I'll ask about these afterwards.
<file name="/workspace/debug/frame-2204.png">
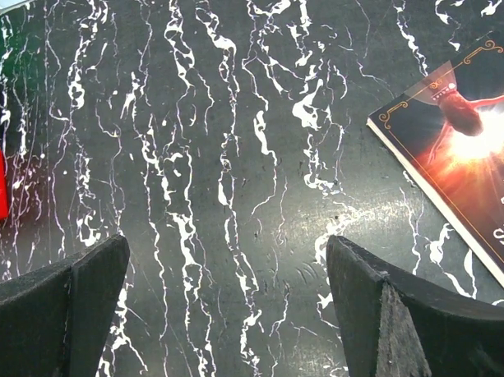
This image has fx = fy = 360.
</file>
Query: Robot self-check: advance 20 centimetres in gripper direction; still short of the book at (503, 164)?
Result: no
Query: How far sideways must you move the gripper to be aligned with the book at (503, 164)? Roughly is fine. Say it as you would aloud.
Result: right by twenty-five centimetres
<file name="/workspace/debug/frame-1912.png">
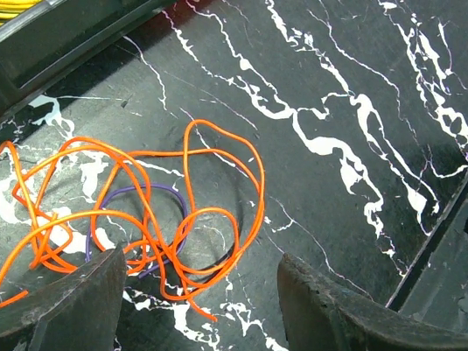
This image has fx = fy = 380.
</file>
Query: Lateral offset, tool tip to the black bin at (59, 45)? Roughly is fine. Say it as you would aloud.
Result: left by six centimetres
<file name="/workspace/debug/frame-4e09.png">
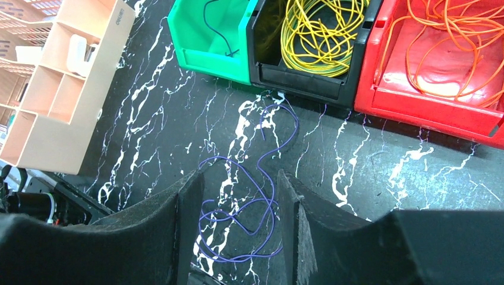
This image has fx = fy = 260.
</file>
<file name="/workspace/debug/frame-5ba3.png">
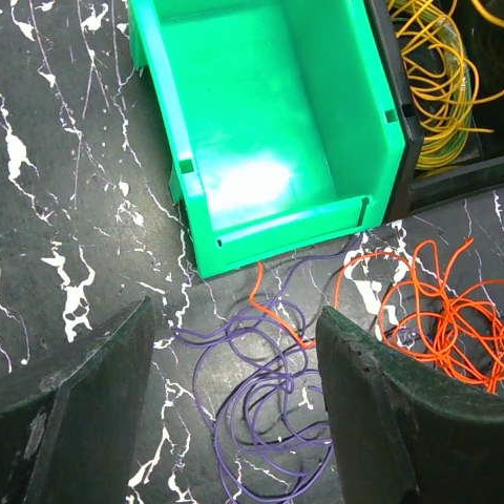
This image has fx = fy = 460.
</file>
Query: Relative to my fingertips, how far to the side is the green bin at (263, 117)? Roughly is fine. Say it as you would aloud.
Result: right by two centimetres
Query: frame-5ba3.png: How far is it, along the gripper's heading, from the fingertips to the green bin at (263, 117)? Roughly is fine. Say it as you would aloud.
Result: nineteen centimetres
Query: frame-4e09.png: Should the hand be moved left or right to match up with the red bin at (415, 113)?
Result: right
